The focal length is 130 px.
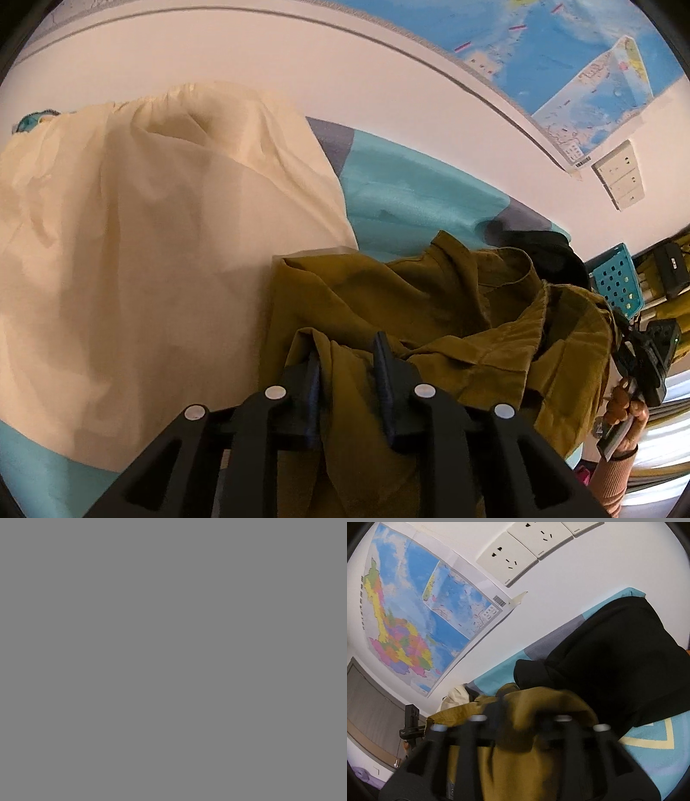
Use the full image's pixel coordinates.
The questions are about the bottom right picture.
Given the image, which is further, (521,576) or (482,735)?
(521,576)

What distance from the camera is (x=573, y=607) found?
223 millimetres

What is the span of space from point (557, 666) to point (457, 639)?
26.8cm

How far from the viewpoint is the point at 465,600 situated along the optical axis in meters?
0.230

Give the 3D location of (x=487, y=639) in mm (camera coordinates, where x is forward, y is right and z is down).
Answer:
(311, -82, -53)

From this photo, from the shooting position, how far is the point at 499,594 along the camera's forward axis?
0.218 meters

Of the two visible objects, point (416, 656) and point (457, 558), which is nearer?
point (457, 558)

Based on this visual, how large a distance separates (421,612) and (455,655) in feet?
0.554

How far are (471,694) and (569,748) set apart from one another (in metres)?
0.501

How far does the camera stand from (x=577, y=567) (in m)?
0.161

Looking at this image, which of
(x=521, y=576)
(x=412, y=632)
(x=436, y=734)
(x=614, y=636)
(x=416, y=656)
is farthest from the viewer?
(x=416, y=656)

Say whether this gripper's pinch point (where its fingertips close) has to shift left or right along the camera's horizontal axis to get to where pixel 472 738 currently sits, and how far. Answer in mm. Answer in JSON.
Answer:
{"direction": "left", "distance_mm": 28}

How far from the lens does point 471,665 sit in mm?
403

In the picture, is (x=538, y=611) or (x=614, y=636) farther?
(x=538, y=611)

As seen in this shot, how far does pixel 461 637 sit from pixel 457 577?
0.513ft

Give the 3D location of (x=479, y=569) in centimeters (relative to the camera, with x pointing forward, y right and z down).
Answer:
(18.0, -7.1, -15.8)

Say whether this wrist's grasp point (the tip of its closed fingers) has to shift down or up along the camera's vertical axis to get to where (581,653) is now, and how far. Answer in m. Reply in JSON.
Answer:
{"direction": "up", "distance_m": 0.048}

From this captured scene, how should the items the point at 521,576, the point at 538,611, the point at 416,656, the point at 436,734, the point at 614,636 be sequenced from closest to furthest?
the point at 436,734, the point at 614,636, the point at 521,576, the point at 538,611, the point at 416,656

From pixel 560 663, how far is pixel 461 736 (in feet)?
0.522

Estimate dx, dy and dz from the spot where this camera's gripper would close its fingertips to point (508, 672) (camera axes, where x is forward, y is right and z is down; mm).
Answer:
(246, -36, -3)

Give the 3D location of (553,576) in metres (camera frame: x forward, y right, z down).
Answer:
(0.182, 0.054, -0.142)

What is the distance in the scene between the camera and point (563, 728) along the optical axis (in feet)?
0.235

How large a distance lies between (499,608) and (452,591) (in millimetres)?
110

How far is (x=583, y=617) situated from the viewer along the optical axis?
231 millimetres

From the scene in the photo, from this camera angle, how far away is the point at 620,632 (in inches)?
6.03

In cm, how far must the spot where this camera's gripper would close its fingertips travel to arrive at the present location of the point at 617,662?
13.7

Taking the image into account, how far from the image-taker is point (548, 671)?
16.4 cm
